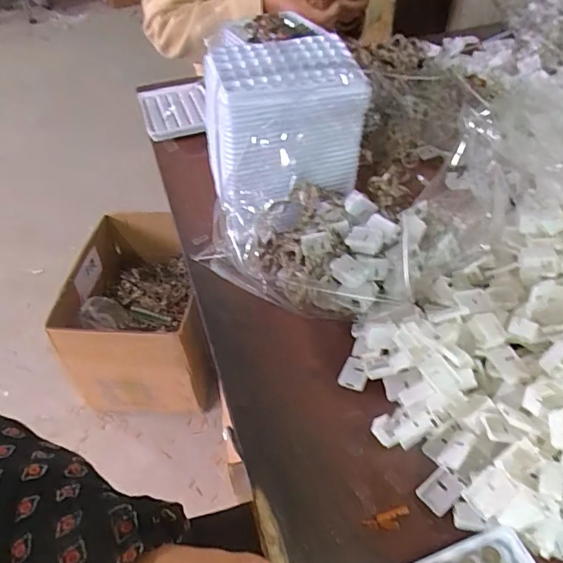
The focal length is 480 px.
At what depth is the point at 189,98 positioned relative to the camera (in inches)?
26.96

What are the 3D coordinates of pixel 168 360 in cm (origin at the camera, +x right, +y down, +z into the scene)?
(-22.7, 15.9, 97.0)

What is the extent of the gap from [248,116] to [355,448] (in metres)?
0.276

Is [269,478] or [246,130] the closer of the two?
[269,478]

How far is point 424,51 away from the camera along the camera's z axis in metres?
0.727

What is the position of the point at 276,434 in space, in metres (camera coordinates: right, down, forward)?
(-0.003, 0.114, 0.361)

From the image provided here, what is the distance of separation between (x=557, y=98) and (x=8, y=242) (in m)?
1.525

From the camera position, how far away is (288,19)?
0.538 meters

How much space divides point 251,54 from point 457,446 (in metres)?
0.369

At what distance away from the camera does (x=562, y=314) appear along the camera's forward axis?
1.246 feet

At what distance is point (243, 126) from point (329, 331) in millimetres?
189

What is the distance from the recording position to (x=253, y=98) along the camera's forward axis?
1.289ft

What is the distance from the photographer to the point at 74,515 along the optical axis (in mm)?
246

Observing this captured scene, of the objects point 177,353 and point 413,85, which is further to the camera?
point 177,353

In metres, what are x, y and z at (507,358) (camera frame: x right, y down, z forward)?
(0.164, 0.055, 0.350)

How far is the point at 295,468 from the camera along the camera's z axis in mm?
344

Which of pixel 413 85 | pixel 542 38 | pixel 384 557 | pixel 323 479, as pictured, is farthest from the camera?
pixel 542 38

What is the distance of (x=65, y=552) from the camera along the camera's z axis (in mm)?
229

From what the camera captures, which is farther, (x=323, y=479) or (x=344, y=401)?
(x=344, y=401)

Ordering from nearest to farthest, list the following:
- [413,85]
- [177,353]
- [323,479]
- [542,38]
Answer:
[323,479], [413,85], [542,38], [177,353]

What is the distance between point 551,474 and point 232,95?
0.353 meters

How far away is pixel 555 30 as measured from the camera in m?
0.684

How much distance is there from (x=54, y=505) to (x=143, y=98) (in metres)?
0.609
